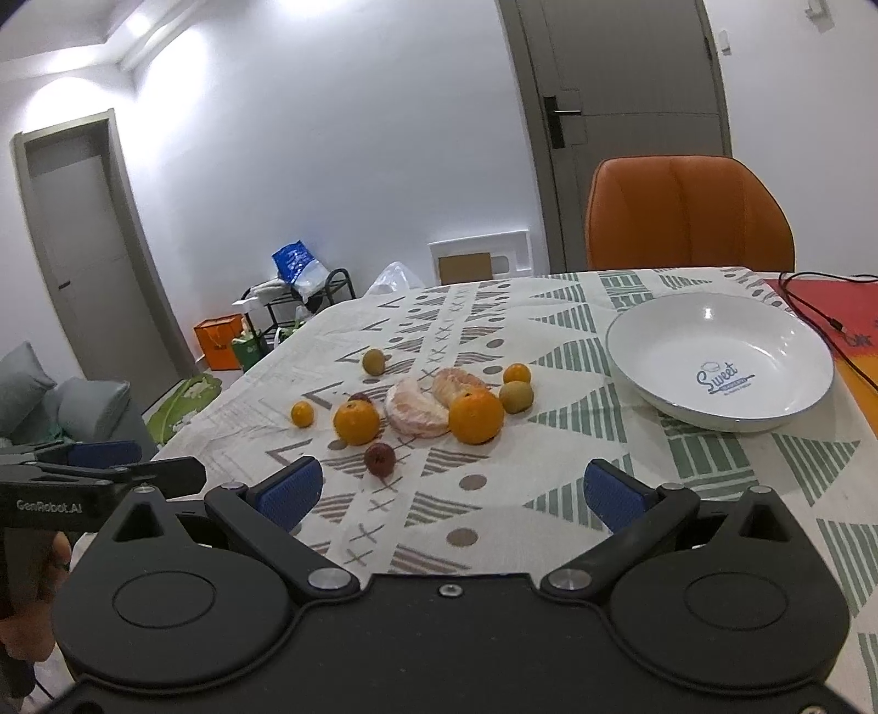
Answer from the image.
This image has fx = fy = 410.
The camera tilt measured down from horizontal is 28°.
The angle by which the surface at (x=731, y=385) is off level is 1°.
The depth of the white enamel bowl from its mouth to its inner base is 33 millimetres.
